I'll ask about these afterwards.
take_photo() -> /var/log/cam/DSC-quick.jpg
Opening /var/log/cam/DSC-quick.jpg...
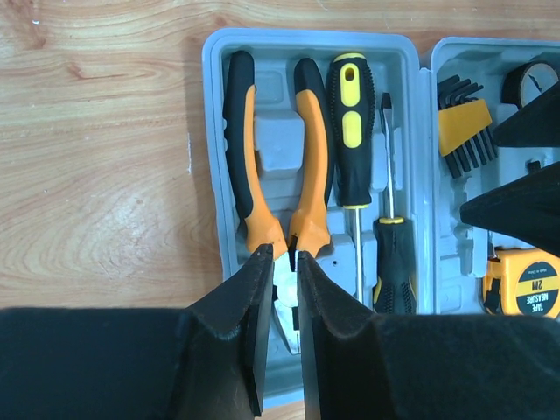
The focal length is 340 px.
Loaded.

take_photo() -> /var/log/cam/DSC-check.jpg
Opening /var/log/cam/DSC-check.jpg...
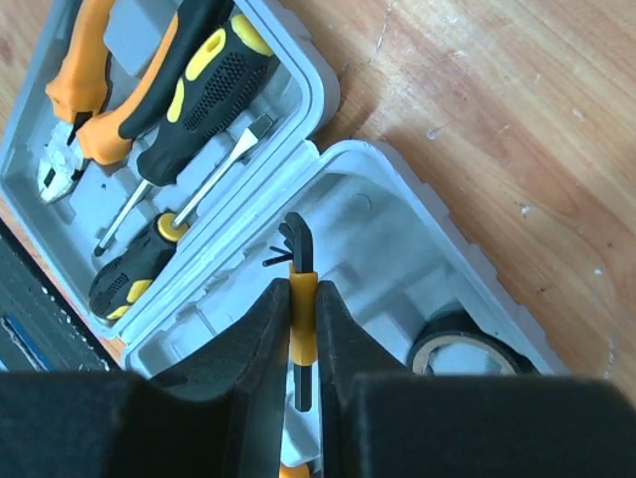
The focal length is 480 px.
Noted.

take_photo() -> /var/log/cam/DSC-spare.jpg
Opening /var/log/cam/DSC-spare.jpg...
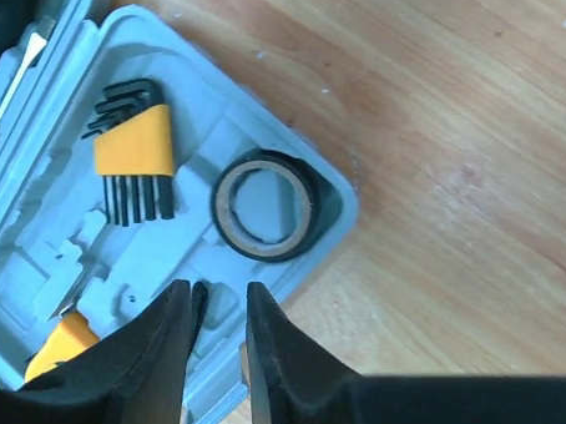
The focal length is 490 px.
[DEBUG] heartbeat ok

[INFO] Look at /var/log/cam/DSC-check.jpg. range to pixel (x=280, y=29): 5.9 in
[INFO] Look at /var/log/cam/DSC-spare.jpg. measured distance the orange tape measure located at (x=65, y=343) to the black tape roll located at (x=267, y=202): 4.7 in
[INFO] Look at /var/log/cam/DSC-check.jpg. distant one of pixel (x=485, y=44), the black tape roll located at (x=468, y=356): the black tape roll located at (x=468, y=356)
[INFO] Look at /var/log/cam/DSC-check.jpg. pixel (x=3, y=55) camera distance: 10.5 in
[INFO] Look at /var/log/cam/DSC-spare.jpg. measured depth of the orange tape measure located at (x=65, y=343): 8.6 in
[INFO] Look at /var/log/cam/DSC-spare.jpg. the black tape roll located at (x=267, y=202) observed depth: 7.6 in
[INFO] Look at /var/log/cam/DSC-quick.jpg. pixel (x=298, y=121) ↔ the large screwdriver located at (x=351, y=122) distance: 1.1 in
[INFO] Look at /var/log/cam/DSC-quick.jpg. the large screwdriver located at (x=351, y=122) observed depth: 7.1 in
